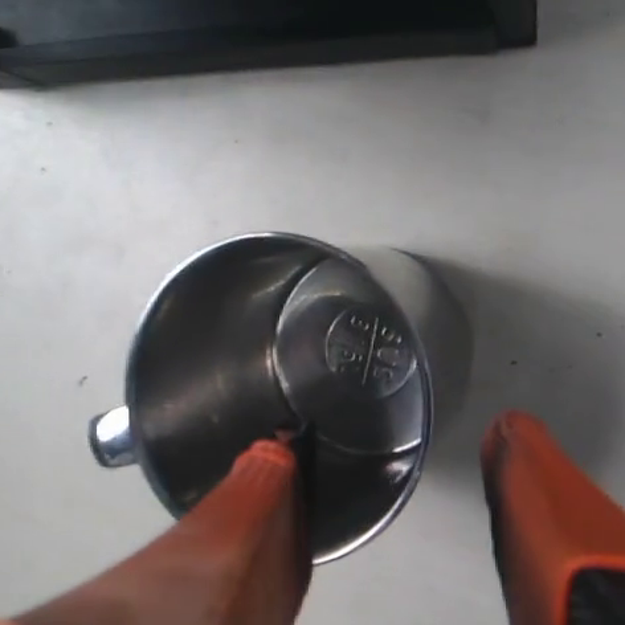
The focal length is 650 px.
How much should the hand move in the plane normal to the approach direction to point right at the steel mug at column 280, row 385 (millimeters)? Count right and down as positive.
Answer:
[-44, 37]
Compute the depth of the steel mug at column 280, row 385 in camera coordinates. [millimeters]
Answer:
225
